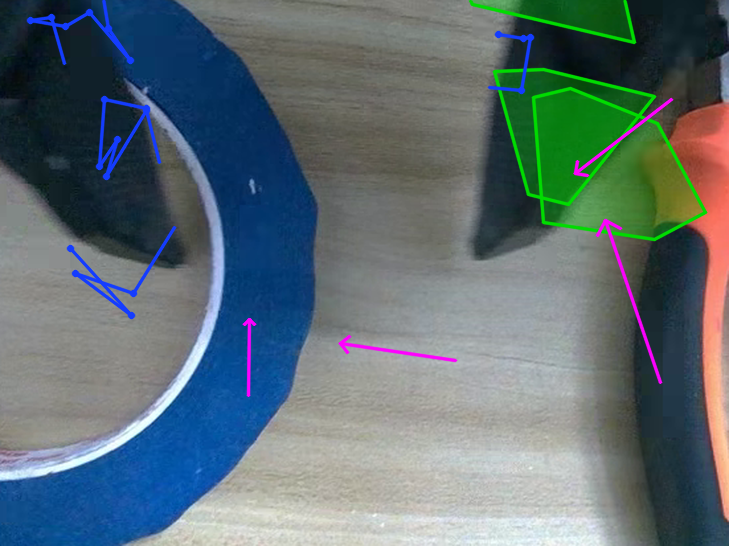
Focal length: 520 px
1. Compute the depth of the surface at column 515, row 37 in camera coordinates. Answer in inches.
3.2
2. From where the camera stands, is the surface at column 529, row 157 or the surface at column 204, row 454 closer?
surface at column 529, row 157
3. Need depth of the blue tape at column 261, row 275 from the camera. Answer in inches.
4.1
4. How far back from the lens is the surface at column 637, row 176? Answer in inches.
4.7
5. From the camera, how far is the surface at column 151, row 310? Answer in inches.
4.4
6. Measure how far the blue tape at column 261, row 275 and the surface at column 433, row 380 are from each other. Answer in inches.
1.8
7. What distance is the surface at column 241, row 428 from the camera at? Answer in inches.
4.2
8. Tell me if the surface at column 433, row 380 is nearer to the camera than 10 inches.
yep
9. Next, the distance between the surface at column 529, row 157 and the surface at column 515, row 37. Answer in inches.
0.8
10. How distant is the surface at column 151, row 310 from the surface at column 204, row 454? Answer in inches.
1.3
